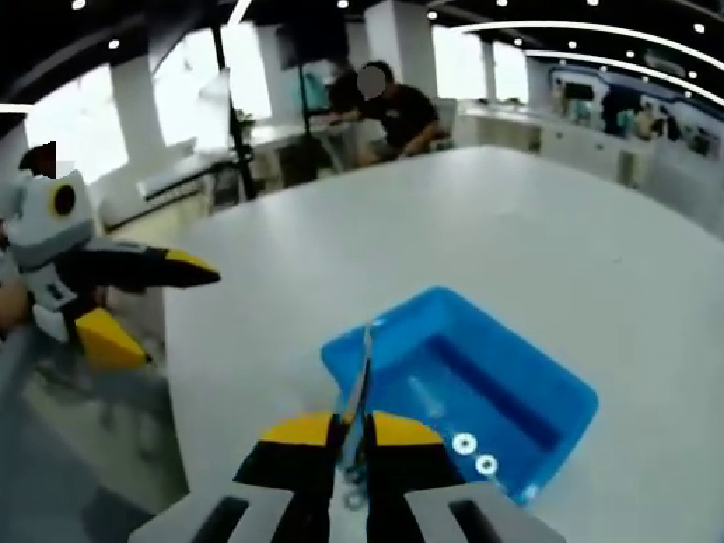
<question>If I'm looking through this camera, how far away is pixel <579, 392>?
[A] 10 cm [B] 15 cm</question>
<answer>B</answer>
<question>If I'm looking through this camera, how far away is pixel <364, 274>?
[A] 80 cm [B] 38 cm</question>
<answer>B</answer>
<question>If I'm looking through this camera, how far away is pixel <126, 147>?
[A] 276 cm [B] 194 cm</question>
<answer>A</answer>
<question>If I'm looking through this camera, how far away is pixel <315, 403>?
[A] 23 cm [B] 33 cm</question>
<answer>A</answer>
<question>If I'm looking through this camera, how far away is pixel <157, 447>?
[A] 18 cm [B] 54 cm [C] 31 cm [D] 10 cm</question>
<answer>A</answer>
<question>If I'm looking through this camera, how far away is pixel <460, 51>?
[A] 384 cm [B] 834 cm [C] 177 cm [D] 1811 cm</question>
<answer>A</answer>
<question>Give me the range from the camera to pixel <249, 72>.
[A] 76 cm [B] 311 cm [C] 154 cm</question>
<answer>B</answer>
